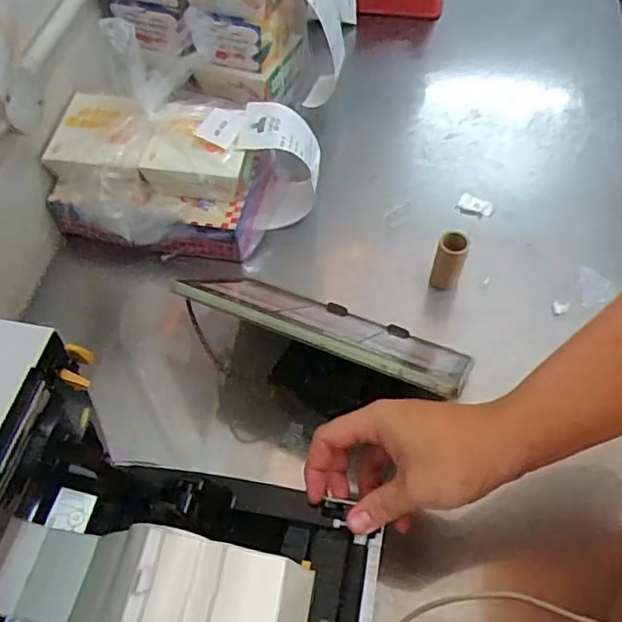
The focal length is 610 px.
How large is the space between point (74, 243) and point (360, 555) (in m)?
0.490

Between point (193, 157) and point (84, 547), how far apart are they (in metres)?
0.394

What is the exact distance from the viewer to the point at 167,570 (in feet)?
1.275

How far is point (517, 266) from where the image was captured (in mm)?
686

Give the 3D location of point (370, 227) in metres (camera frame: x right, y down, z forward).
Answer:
(0.069, -0.098, 0.721)

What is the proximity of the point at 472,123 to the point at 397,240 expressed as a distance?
0.239m

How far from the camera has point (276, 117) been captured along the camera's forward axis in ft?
2.230

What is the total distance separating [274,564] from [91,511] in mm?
161

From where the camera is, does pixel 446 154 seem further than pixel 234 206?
Yes

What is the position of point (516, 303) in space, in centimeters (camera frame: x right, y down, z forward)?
(22.0, -0.8, 66.1)

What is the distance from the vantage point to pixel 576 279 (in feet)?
2.205

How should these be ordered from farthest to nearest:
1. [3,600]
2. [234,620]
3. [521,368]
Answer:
[521,368], [3,600], [234,620]

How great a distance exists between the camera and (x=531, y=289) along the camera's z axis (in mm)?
668

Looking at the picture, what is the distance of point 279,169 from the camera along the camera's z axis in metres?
0.780

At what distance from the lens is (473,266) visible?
689mm

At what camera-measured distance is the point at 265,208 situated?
2.473 feet

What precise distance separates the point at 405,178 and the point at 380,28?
358 mm

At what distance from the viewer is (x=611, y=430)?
0.392 m

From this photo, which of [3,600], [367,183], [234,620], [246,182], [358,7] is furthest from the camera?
[358,7]

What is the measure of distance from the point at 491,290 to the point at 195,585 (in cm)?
43.8

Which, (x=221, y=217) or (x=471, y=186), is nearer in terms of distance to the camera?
(x=221, y=217)

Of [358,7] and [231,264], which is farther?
[358,7]

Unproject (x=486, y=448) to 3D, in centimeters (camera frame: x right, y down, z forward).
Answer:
(11.3, 8.8, 39.5)
